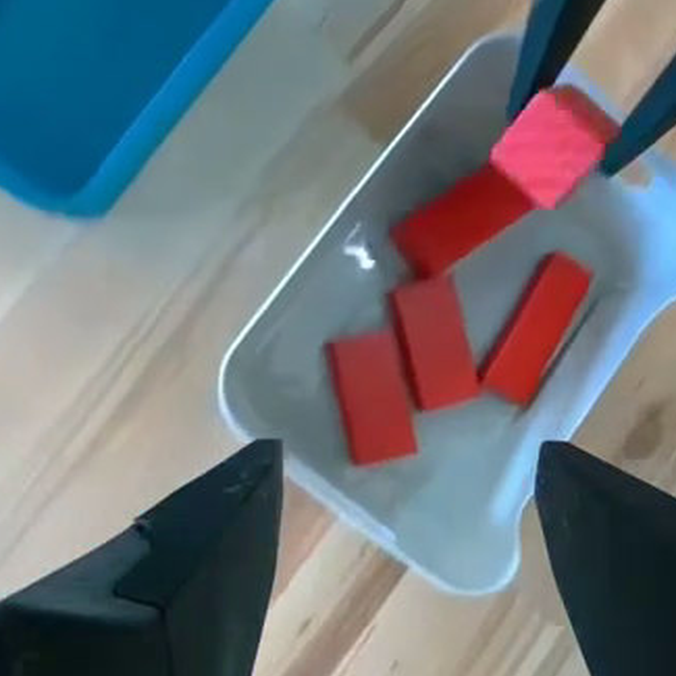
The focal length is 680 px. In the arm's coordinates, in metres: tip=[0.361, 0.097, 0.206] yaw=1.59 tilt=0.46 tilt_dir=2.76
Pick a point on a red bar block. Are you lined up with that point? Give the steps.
Red bar block: pixel (483, 204)
Going straight down, the gripper lands at: (296, 431)
Error right in the image: about 0.083 m
Error up in the image: about 0.103 m
Image right, in the arm's axes = (cos(yaw), sin(yaw)) = (cos(1.59), sin(1.59)) = (-0.019, 1.000)
Image up, in the arm's axes = (-sin(yaw), cos(yaw)) = (-1.000, -0.019)
Move = error right * image right + error up * image up = 0.083 * (-0.019, 1.000) + 0.103 * (-1.000, -0.019) = (-0.105, 0.081) m
Goal = tip + move = (0.361, 0.097) + (-0.105, 0.081) = (0.256, 0.178) m
Length of the move = sqrt((-0.105)^2 + 0.081^2) = 0.133 m
Lined up (within 0.02 m)? 0.133 >= 0.02, so no
